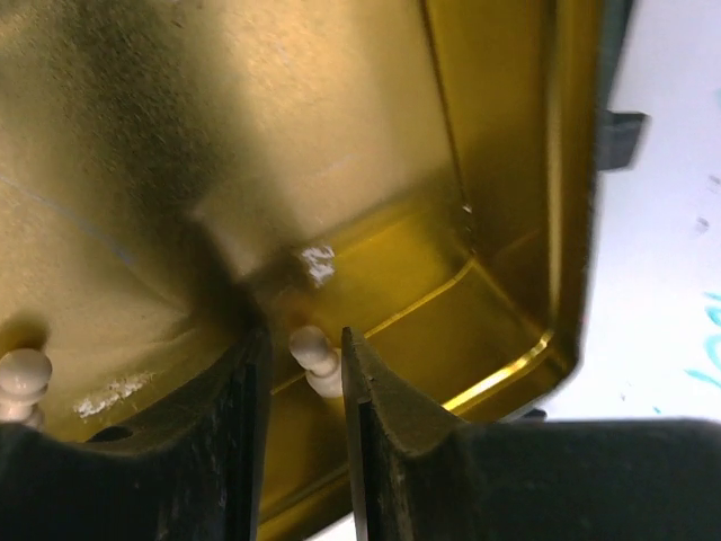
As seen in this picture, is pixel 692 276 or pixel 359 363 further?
pixel 692 276

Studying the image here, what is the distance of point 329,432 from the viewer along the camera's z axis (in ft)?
0.512

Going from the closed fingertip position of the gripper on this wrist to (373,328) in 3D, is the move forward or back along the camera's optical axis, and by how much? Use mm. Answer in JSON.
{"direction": "forward", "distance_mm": 25}

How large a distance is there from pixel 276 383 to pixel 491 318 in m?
0.074

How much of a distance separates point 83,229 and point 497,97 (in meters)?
0.089

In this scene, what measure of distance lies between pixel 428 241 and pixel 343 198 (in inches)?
1.51

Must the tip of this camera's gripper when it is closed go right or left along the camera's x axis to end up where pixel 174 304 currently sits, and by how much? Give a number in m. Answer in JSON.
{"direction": "left", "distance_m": 0.032}

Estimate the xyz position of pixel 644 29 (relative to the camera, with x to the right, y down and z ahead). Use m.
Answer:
(0.057, -0.049, 0.103)

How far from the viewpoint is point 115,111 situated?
88 mm

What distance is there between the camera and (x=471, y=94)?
0.107 m

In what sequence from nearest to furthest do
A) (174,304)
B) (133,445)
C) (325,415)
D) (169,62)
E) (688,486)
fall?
(688,486), (133,445), (169,62), (174,304), (325,415)

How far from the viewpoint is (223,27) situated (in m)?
0.088

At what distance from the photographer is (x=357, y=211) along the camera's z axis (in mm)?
134

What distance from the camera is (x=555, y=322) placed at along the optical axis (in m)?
0.138

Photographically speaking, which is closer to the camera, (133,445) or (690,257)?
(133,445)

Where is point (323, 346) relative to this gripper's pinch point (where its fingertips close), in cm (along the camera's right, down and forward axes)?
(0.6, 0.4, 0.5)

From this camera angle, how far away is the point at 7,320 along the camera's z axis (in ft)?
0.349

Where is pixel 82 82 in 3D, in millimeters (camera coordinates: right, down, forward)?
(-49, -33, 83)

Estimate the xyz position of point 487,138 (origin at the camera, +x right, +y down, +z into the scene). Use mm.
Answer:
(28, -30, 112)

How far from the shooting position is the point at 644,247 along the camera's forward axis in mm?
141

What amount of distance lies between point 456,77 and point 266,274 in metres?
0.069

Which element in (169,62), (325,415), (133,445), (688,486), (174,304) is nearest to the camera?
(688,486)

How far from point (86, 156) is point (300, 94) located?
45 millimetres

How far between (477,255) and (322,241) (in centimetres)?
6.0

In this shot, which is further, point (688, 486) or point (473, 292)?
point (473, 292)

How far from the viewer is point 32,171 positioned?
0.088 metres

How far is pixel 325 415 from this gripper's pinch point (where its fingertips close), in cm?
3.0
